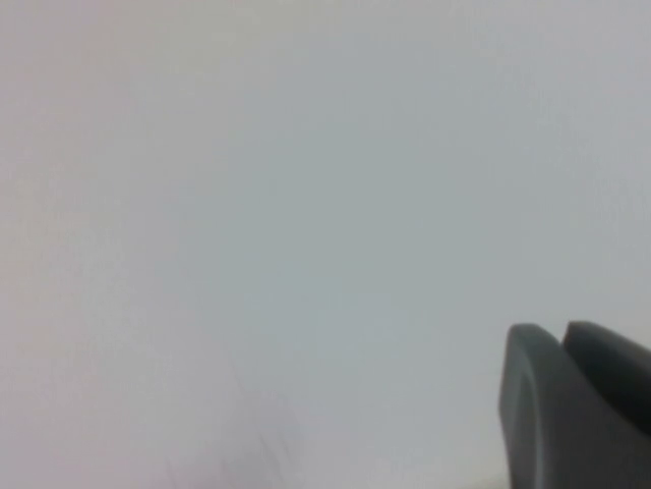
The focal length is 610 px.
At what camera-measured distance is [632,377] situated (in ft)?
0.305

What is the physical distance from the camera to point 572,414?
82 millimetres

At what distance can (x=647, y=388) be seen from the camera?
0.293 ft

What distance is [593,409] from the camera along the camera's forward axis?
3.27 inches
